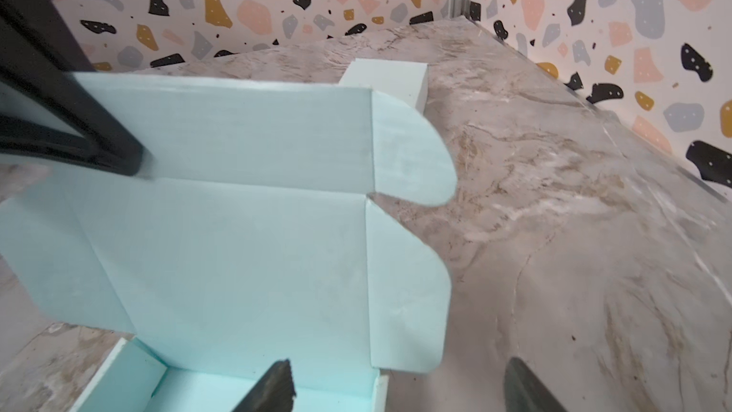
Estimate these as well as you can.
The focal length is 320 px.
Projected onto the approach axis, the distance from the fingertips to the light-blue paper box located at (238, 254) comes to 2.3 inches.
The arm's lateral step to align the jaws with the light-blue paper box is 2.8 inches to the left.
